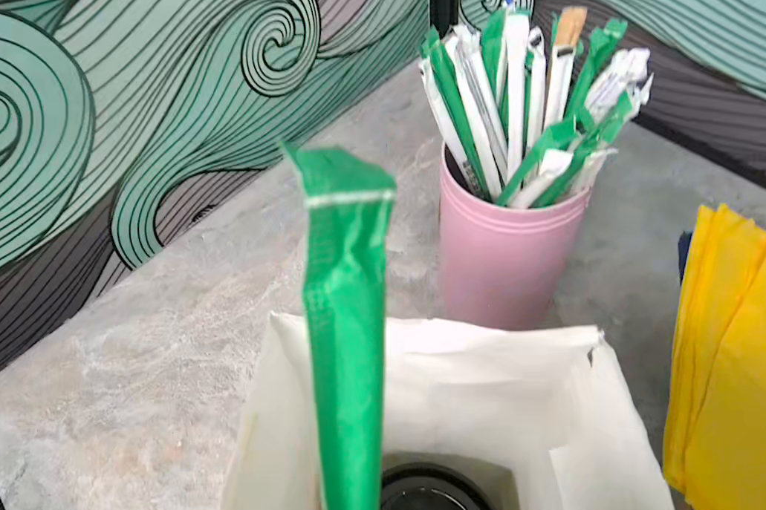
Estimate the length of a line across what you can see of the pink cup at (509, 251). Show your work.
Actual span ≈ 9.7 cm
Edges: (440, 234), (565, 266)
Apparent span = √((565 - 440)² + (266 - 234)²) = 129 px
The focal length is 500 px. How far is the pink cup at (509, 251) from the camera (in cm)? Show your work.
Depth = focal length × actual span / apparent span = 500 × 9.7 / 129 = 37.6 cm
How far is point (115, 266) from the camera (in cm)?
59.1
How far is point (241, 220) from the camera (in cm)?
56.1
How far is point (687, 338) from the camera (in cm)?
32.8
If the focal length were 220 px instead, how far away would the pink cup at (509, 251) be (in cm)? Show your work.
Depth = focal length × actual span / apparent span = 220 × 9.7 / 129 = 16.5 cm
